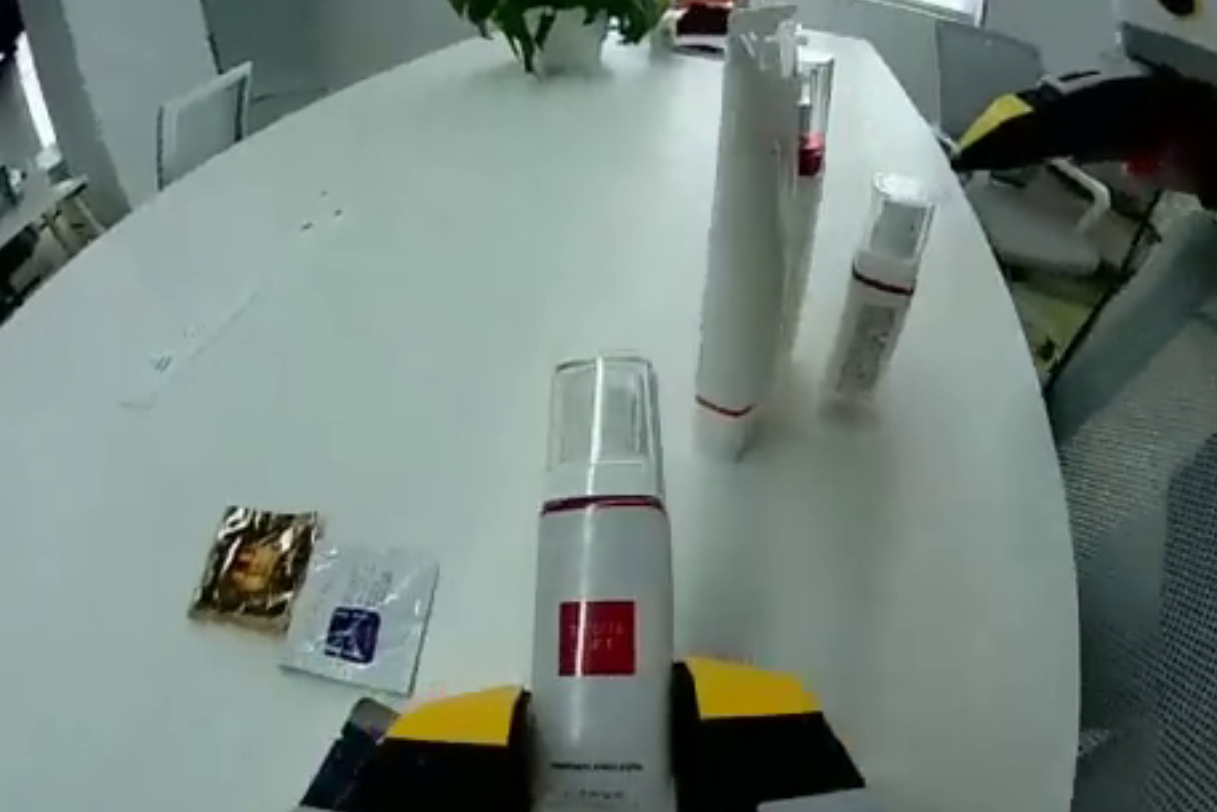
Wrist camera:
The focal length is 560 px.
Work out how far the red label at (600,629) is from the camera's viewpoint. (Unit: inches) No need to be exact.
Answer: 4
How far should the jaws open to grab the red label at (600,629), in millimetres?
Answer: 14
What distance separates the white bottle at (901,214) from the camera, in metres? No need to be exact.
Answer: 0.18
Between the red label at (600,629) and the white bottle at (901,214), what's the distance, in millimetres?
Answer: 189
